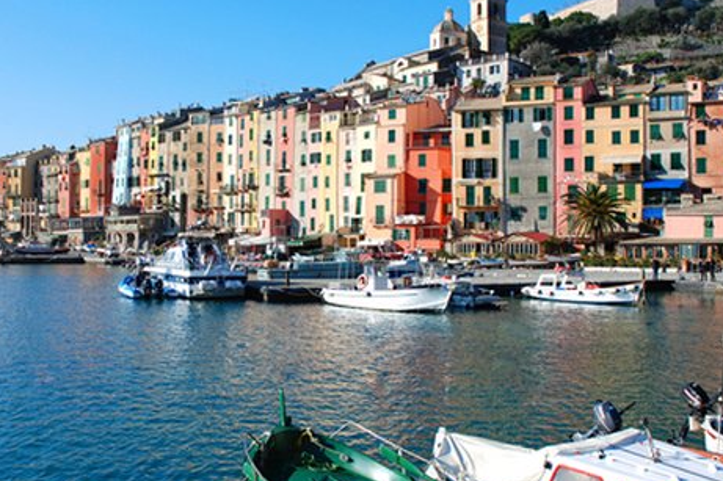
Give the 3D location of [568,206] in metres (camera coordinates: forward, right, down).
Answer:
(67.86, 17.46, -2.92)

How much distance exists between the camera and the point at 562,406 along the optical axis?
72.2 feet

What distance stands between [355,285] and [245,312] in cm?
948

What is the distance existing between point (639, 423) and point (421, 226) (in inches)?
2111

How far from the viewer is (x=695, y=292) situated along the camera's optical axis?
169 feet

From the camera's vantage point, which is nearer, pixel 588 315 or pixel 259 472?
pixel 259 472

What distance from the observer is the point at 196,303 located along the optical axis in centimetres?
5137

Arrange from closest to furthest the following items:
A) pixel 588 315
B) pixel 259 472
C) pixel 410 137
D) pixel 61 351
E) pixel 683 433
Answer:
pixel 259 472 < pixel 683 433 < pixel 61 351 < pixel 588 315 < pixel 410 137

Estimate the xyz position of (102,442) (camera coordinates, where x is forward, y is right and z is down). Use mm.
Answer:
(18599, -6115, 4782)

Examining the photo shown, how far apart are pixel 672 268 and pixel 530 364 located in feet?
110

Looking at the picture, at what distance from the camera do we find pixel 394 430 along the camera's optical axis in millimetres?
19525

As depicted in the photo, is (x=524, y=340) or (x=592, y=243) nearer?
(x=524, y=340)

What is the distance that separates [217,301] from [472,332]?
2093 cm

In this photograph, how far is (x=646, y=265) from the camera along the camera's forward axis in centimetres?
5735

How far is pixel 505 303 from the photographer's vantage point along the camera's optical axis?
49275 millimetres

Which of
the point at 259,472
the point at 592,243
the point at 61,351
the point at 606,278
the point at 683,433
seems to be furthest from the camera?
the point at 592,243

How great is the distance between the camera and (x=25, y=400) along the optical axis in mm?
22858

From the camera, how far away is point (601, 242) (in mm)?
63866

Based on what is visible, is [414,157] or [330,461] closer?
[330,461]

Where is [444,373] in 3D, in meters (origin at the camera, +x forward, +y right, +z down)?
(26.82, 2.78, 4.47)

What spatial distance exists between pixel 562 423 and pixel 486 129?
53.9 meters

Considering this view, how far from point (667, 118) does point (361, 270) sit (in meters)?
28.5

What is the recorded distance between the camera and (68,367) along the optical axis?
28.1m
